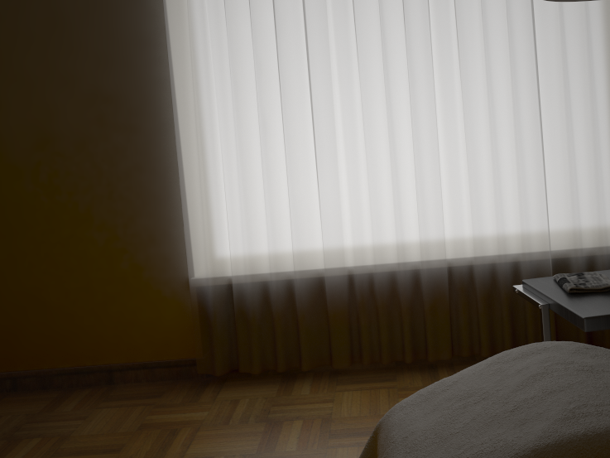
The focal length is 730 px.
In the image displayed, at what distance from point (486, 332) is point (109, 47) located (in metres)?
2.13

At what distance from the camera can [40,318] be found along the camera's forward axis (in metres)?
3.56

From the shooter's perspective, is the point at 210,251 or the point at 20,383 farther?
the point at 20,383

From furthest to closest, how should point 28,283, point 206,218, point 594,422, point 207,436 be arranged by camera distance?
point 28,283 > point 206,218 > point 207,436 > point 594,422

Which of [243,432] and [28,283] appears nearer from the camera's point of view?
[243,432]

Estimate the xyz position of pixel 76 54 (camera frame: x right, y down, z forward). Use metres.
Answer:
(-1.04, -0.80, 3.34)

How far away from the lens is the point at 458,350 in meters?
3.33

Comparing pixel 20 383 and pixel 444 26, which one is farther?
pixel 20 383

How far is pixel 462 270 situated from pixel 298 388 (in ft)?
2.90

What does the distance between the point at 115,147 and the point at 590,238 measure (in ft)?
7.16

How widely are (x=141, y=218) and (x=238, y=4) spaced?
3.53ft

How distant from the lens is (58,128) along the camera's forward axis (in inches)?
134

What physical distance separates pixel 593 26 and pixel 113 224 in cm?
232

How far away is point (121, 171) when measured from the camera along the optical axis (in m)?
3.41

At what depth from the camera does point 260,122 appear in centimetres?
320

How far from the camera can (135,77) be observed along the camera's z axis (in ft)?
10.9

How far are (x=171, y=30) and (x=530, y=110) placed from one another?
1615mm

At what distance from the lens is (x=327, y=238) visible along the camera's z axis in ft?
10.7

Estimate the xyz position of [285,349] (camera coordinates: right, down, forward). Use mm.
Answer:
(-83, 541, 3368)

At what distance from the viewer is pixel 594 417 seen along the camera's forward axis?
4.91 feet

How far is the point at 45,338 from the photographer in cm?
357

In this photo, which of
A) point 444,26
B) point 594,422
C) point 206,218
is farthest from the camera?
point 206,218

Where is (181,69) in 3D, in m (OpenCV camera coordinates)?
(-0.55, -0.71, 3.22)
